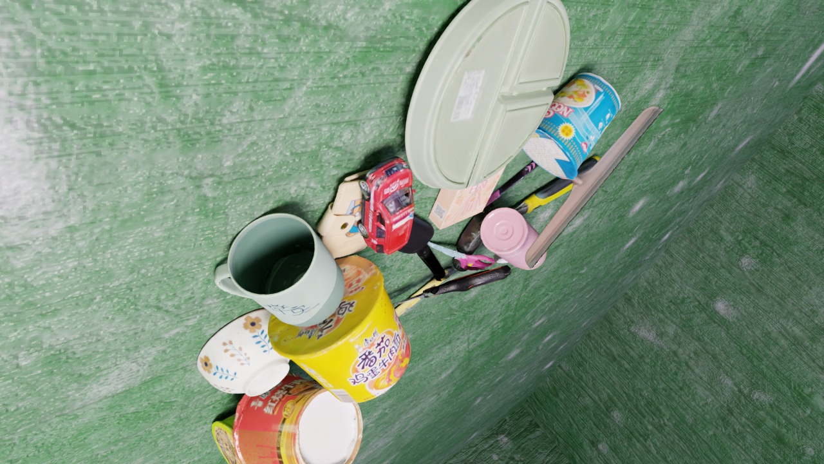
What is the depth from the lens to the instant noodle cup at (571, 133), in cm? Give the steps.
Edge pixels: (602, 78), (544, 169)
True size across the view ≈ 13.8 cm
Apparent size = sqrt((602 - 544)^2 + (169 - 78)^2) = 108 px
Focal length ≈ 590 px
Depth = focal length * true size / apparent size = 590 * 13.8 / 108 = 75.4 cm
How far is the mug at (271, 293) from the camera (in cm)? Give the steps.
Edge pixels: (234, 239), (343, 296)
True size across the view ≈ 11.9 cm
Apparent size = sqrt((343 - 234)^2 + (296 - 239)^2) = 123 px
Depth = focal length * true size / apparent size = 590 * 11.9 / 123 = 57.1 cm
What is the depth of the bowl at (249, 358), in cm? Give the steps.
Edge pixels: (200, 373), (271, 344)
True size across the view ≈ 8.8 cm
Apparent size = sqrt((271 - 200)^2 + (373 - 344)^2) = 77 px
Depth = focal length * true size / apparent size = 590 * 8.8 / 77 = 67.4 cm
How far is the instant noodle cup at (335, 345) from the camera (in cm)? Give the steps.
Edge pixels: (336, 261), (410, 348)
True size across the view ≈ 12.6 cm
Apparent size = sqrt((410 - 336)^2 + (348 - 261)^2) = 114 px
Depth = focal length * true size / apparent size = 590 * 12.6 / 114 = 65.2 cm
